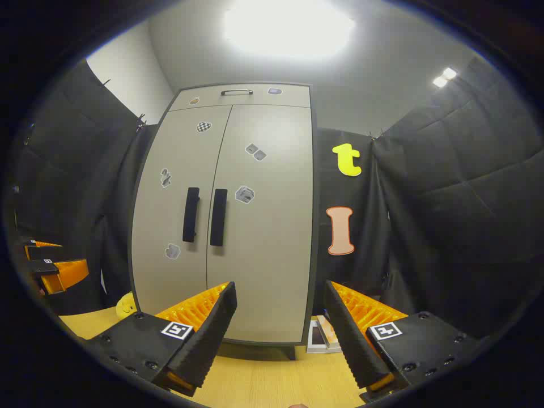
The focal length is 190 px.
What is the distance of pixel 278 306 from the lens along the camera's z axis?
37.6cm

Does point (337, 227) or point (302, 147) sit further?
point (337, 227)

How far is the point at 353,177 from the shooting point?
1022 millimetres

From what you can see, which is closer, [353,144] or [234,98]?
[234,98]

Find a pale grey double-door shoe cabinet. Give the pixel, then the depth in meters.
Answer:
[224, 215], 0.401 meters

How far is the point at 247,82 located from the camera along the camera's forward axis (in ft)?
1.739

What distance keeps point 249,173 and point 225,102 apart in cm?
31.5

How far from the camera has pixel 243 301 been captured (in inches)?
14.95

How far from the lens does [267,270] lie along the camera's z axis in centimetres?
39.6

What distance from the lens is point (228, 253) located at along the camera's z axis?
0.406m

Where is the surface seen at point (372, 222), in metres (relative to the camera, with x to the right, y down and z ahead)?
(0.593, 0.125, 0.952)

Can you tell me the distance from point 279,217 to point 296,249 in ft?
0.308

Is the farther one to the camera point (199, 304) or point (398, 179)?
point (398, 179)

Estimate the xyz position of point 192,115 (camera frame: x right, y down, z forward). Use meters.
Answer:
(-0.264, -0.328, 0.493)

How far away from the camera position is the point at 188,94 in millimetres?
519

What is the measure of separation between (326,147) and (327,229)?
57.5 centimetres

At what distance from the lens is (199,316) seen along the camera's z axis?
0.086 m

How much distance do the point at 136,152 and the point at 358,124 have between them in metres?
1.651

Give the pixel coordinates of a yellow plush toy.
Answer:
(126,306)
